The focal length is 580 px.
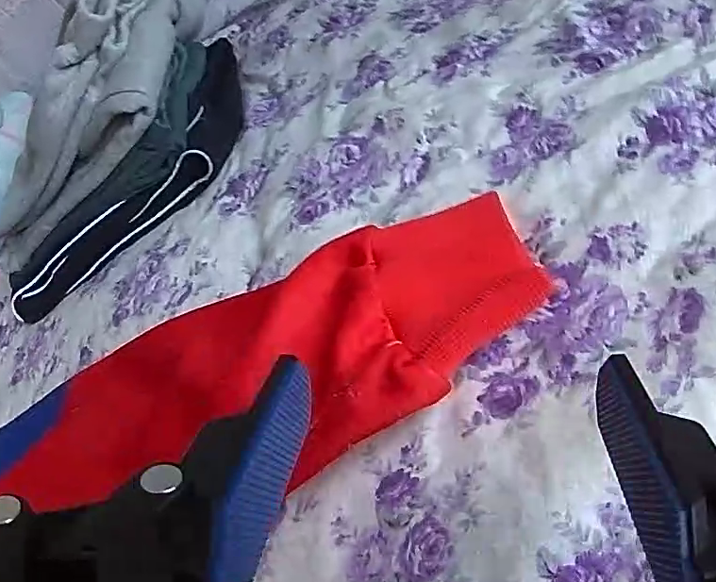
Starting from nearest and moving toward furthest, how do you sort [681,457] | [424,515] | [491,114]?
[681,457] → [424,515] → [491,114]

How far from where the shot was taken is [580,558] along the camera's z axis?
139mm

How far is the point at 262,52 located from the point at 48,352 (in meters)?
0.31

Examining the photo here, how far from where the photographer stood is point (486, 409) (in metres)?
0.18

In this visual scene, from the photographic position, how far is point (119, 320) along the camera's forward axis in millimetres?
360

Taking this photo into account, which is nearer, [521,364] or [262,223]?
[521,364]

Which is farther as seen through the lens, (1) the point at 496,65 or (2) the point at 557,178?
(1) the point at 496,65

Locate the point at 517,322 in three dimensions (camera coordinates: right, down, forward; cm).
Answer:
(5.4, 1.1, 19.5)

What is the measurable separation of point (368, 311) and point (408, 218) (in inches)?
2.51

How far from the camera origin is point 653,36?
23.0 cm

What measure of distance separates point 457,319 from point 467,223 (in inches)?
1.68

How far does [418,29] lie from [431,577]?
0.33 meters

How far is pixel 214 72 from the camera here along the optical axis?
0.45 metres

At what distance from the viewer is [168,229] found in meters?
0.39

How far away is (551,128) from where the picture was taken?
23.6cm

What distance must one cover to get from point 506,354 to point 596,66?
0.15m

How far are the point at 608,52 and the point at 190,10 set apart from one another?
0.36 m

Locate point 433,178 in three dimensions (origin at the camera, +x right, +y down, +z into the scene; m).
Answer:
(0.035, -0.052, 0.264)

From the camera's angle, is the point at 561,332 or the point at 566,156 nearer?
the point at 561,332

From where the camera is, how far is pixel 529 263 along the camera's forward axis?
0.658 feet

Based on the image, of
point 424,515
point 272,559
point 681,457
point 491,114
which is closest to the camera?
point 681,457

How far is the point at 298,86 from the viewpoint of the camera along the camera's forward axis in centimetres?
41.1

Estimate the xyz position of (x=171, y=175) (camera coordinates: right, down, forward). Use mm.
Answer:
(-137, -79, 400)
